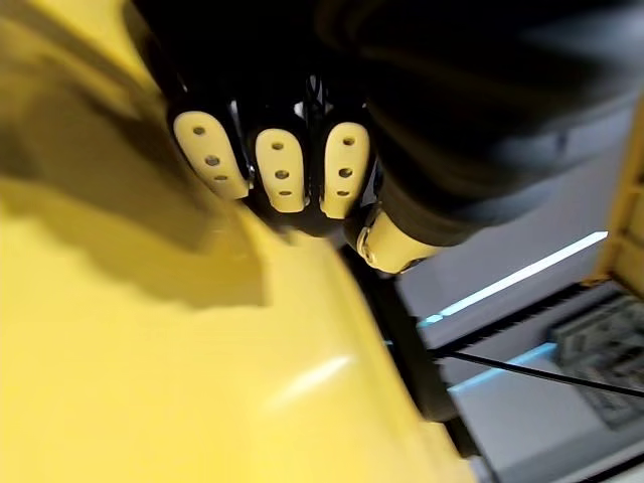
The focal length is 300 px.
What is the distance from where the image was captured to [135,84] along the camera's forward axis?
0.326 ft

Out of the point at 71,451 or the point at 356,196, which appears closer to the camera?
the point at 71,451

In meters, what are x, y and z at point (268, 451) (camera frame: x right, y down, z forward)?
(-0.015, 0.047, 0.071)

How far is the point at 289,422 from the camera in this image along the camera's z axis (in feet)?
0.278

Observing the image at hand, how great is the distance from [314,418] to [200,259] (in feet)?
0.207

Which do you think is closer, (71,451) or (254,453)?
(71,451)

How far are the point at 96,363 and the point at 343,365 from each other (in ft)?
0.414

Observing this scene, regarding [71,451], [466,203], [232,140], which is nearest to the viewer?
[71,451]

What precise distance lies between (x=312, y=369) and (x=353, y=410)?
41mm

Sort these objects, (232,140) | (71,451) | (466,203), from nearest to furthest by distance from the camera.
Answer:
(71,451) < (466,203) < (232,140)

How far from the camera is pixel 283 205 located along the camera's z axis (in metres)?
0.114

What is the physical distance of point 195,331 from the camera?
0.226ft

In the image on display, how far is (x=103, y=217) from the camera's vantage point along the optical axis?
0.206 feet

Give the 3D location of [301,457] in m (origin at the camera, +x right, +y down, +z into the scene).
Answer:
(-0.008, 0.056, 0.082)

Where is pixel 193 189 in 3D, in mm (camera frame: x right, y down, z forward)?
(-47, -21, 103)

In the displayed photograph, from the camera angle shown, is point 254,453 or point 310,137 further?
point 310,137

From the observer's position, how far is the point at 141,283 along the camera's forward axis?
62mm

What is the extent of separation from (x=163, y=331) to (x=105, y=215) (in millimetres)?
28

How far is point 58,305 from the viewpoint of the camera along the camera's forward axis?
0.046m

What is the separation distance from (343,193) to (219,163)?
40 mm

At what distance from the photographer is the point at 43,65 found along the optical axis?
71 mm

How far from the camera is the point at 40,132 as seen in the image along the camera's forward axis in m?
0.061

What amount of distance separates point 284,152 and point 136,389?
0.067 m
